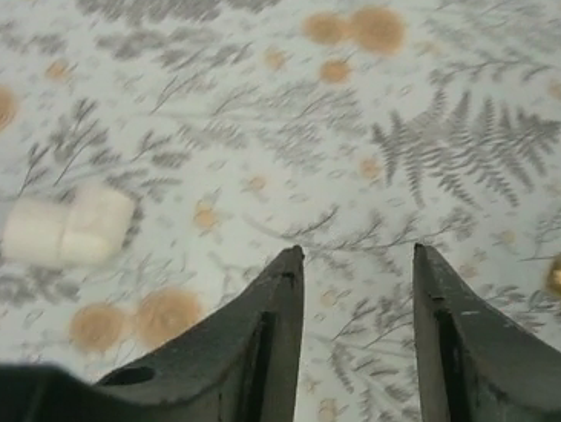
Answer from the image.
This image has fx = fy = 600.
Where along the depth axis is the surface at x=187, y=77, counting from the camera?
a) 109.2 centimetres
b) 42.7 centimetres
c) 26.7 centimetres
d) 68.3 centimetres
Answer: b
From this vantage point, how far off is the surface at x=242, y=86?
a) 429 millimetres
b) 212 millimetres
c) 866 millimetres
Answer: a
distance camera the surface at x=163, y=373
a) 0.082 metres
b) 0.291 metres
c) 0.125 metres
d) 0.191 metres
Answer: a
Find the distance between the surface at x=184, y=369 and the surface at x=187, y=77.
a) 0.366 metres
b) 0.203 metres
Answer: a
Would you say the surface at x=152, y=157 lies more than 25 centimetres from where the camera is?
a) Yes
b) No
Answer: a
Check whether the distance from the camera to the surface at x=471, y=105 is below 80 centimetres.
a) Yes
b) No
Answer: a
